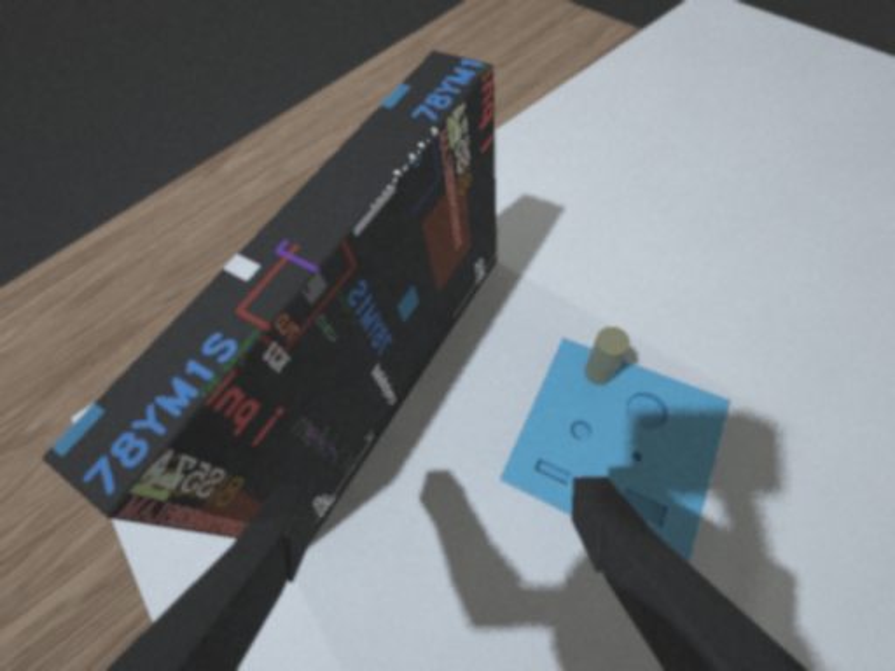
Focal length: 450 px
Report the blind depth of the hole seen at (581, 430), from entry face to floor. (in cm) 0.7 centimeters
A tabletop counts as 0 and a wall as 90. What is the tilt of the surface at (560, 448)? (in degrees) 0 deg
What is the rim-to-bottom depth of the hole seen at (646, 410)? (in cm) 0.6 centimeters
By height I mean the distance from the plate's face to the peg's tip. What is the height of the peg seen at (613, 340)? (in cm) 3.6 centimeters
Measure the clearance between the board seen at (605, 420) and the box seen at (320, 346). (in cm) 5.9 centimeters
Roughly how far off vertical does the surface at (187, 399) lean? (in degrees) 90 deg
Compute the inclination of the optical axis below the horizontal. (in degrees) 61 deg
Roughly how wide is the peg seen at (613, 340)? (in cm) 1.5 centimeters
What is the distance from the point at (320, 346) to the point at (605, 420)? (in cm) 14.4 centimeters
